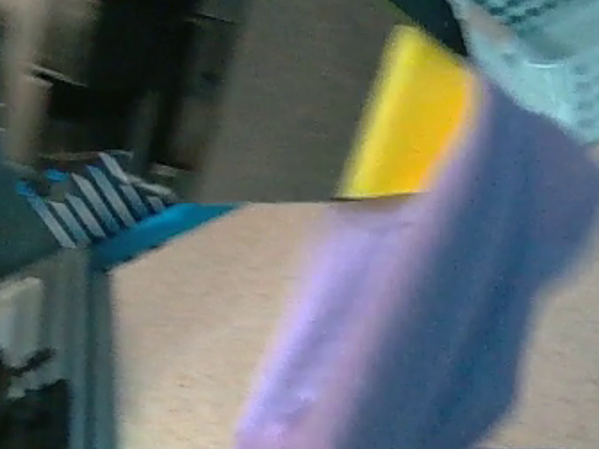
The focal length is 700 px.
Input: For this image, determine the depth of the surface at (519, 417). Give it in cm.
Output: 40.6
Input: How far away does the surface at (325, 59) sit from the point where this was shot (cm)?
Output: 14.5
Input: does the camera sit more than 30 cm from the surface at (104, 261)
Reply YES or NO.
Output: YES.
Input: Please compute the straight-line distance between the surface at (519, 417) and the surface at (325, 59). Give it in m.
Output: 0.321
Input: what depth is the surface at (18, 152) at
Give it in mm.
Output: 144
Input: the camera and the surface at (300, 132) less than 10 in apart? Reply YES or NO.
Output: YES.
